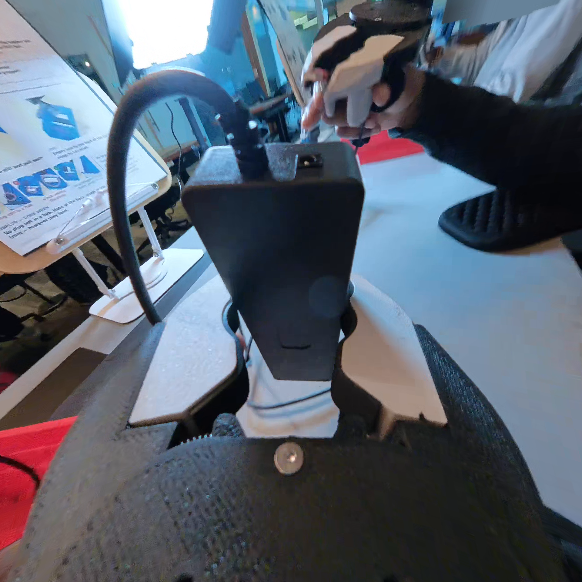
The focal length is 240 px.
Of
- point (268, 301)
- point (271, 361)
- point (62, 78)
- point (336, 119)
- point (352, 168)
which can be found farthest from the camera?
point (62, 78)

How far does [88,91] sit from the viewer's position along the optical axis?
43.5cm

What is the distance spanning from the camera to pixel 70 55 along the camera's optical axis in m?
3.570

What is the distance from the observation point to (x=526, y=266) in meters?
0.304

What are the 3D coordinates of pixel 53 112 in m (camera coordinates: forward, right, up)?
(0.391, -0.381, 0.285)

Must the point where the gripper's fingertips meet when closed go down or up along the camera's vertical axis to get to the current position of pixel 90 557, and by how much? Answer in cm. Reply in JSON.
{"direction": "down", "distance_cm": 5.1}

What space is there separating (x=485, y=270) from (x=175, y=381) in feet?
1.249

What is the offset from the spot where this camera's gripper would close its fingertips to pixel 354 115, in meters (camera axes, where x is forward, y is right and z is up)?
(0.091, 0.061, 0.160)

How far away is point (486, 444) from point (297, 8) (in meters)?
7.567

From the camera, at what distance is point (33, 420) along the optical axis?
0.334m

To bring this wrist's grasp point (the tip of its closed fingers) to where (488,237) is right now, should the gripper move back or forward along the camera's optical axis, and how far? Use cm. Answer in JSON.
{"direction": "forward", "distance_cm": 18.9}

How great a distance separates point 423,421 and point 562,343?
0.281 metres

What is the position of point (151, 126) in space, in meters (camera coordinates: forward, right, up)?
(4.708, -2.686, 3.177)

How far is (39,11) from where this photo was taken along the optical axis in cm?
325.2

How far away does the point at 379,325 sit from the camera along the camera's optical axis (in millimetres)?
90

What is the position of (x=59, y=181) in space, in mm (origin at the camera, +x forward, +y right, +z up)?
(380, -359, 170)

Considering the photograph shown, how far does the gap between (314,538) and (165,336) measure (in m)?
0.069

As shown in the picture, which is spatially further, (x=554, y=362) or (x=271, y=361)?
(x=554, y=362)

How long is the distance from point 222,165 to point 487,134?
39.8 cm

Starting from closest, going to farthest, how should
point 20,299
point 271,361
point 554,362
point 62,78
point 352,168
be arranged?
point 352,168, point 271,361, point 554,362, point 62,78, point 20,299

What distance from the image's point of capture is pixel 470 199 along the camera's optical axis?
0.405 m

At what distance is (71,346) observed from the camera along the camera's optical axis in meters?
0.438

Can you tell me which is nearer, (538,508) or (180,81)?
(180,81)

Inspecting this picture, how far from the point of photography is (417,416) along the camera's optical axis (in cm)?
6.2

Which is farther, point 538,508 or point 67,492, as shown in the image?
point 538,508

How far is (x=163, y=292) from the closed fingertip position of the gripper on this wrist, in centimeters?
42.4

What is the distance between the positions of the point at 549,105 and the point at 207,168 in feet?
1.520
